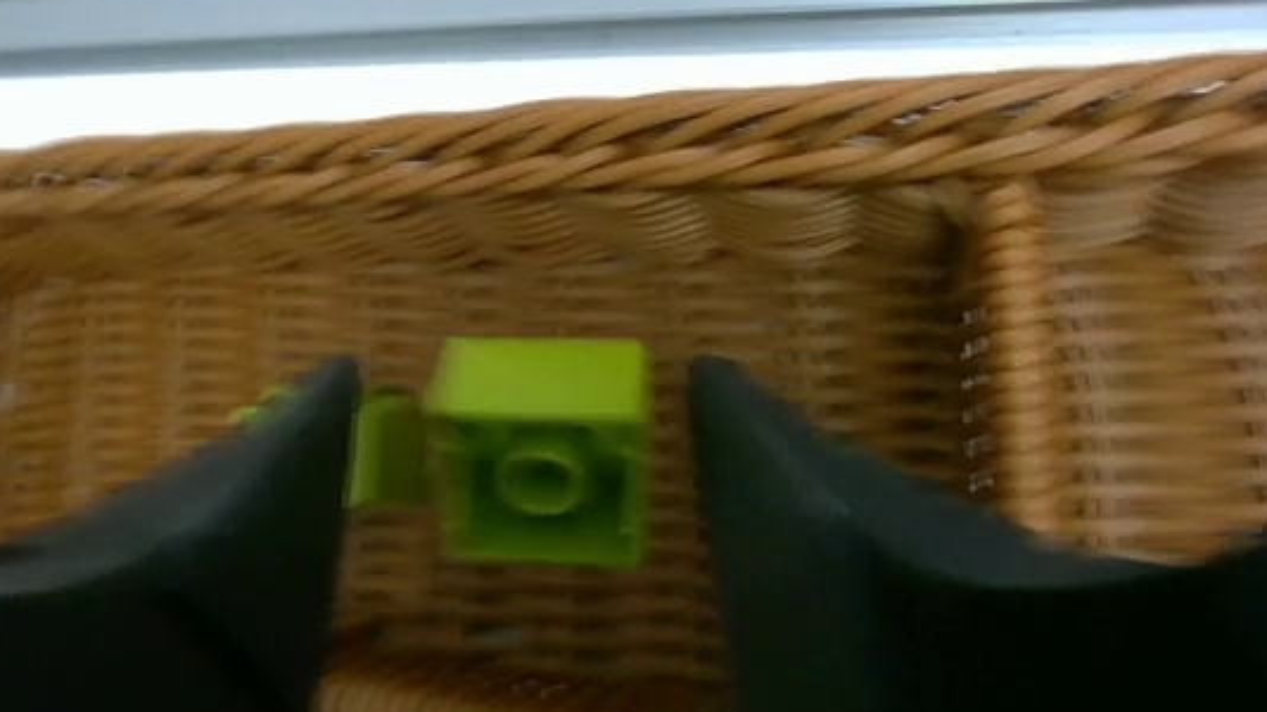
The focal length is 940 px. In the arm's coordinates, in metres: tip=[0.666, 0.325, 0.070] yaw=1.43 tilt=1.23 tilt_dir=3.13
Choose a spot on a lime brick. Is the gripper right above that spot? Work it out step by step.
Lime brick: pixel (542, 452)
Spot straight below the gripper: (521, 379)
Gap right in the picture ≈ 0.005 m
Gap up in the picture ≈ -0.012 m
Picture right, in the arm's axes = (cos(yaw), sin(yaw)) = (cos(1.43), sin(1.43)) = (0.140, 0.990)
Picture up, in the arm's axes = (-sin(yaw), cos(yaw)) = (-0.990, 0.140)
Move = gap right × picture right + gap up × picture up = 0.005 × (0.140, 0.990) + (-0.012) × (-0.990, 0.140) = (0.013, 0.003) m
Goal = tip + move = (0.666, 0.325) + (0.013, 0.003) = (0.679, 0.328) m
Distance to move = √(0.013² + 0.003²) = 0.013 m
Lined up (within 0.02 m)? 0.013 < 0.02, so yes
